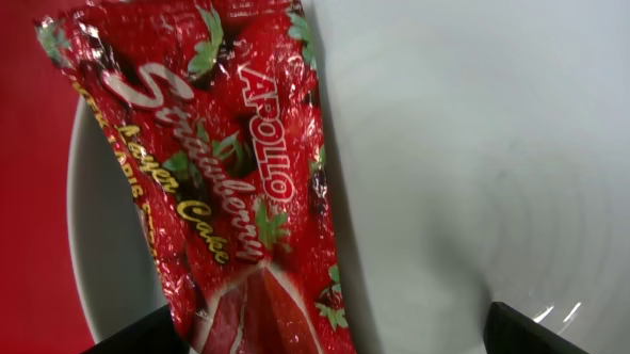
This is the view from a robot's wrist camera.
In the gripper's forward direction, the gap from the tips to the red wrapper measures 1 centimetre.
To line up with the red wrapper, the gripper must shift left.
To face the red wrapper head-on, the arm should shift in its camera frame up.
